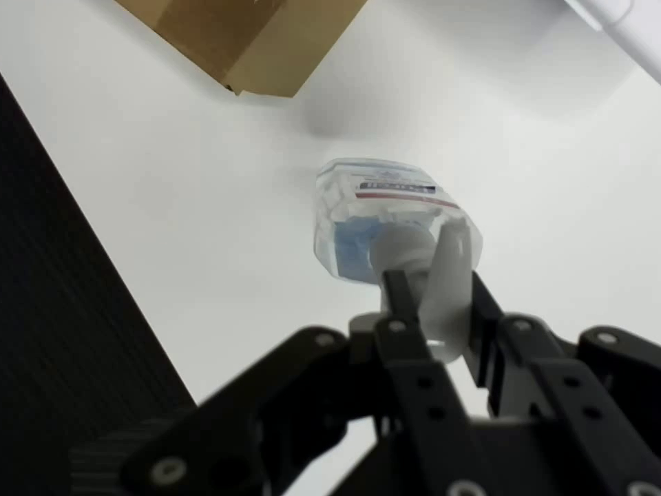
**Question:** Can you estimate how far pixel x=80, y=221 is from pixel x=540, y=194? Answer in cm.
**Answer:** It comes to 108.5 cm.

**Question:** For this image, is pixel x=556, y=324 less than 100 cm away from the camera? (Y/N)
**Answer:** Y

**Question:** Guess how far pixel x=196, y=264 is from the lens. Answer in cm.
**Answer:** Its depth is about 41.9 cm.

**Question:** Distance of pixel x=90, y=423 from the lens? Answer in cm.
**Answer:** Around 142.8 cm.

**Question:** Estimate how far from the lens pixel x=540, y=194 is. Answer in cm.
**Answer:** That's 42.2 cm.

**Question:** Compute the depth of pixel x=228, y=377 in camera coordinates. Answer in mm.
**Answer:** I'd say 467 mm.

